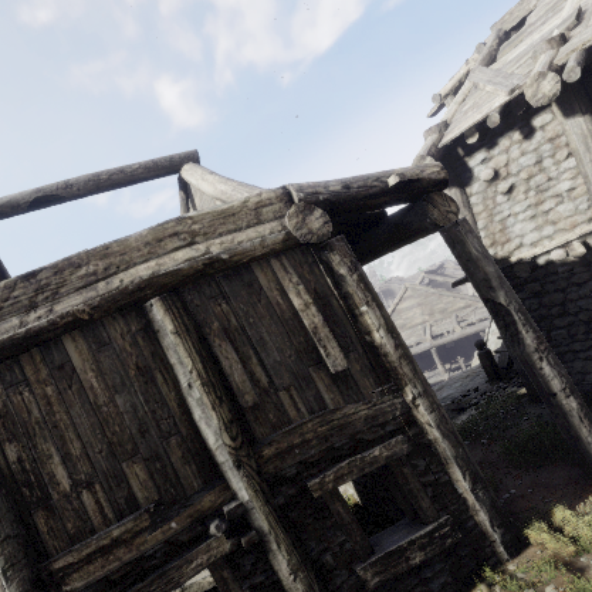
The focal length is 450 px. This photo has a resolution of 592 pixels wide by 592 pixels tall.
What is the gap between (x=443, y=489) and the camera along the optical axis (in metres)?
5.84

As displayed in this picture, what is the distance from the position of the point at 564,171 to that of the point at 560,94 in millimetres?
1330

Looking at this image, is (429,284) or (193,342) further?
(429,284)

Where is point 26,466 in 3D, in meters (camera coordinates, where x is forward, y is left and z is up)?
(4.40, 2.79, -1.76)

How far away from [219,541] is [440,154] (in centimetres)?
868

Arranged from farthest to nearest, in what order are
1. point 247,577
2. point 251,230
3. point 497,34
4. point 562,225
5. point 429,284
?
point 429,284, point 497,34, point 562,225, point 251,230, point 247,577

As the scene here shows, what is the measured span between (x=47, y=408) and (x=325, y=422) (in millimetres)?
3153

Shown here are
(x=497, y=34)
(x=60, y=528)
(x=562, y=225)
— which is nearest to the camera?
(x=60, y=528)

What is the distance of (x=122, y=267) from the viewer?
5189 mm

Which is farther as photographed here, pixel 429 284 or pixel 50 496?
pixel 429 284

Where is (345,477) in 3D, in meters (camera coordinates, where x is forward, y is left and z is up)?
(5.37, -0.57, -2.16)

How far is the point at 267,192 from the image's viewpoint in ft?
19.5

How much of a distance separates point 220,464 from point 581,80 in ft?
28.6

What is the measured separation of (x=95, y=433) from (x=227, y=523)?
175 cm

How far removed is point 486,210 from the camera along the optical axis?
1018cm

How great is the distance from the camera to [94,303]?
4.92 m

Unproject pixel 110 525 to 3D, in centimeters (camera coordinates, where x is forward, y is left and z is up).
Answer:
(455, 197, -243)

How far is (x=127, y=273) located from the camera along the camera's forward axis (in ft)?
16.9

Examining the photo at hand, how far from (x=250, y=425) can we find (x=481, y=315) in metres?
27.6

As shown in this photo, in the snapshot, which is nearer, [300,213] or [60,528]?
[60,528]

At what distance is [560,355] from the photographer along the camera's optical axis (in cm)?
977

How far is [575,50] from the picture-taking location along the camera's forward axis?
7.84 meters

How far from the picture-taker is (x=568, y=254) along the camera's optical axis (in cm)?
918
